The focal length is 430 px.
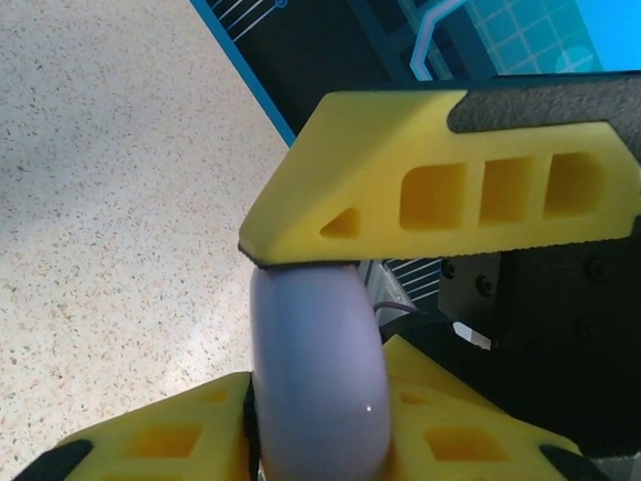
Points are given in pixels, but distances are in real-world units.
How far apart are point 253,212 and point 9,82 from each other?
0.331 metres

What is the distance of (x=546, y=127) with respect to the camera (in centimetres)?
6.5

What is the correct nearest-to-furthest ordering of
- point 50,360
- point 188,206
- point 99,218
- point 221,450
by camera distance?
point 221,450
point 50,360
point 99,218
point 188,206

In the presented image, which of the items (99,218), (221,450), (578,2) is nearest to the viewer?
(221,450)

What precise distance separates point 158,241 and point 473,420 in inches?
13.18

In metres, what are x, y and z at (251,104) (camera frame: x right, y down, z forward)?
(-0.097, -0.191, 0.604)

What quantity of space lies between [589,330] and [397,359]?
0.161 feet

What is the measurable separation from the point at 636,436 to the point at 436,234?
0.240ft

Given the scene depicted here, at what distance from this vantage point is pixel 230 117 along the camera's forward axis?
21.33 inches

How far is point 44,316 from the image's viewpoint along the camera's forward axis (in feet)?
0.852

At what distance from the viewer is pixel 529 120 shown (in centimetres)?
6.4

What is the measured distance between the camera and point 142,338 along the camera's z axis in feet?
1.017

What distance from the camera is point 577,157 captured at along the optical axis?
70 mm

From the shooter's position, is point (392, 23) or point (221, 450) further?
point (392, 23)

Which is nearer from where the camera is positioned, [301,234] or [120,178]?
[301,234]

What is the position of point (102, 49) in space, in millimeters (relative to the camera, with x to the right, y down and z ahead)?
(-206, -181, 399)

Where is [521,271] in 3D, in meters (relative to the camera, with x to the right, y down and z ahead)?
(0.056, 0.009, 0.121)

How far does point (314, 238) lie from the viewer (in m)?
0.066

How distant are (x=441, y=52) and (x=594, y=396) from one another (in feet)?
1.922

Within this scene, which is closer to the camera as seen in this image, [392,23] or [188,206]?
[188,206]

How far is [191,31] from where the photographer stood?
1.802 feet

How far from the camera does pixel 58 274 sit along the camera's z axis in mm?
278

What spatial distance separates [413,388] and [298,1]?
2.128 feet
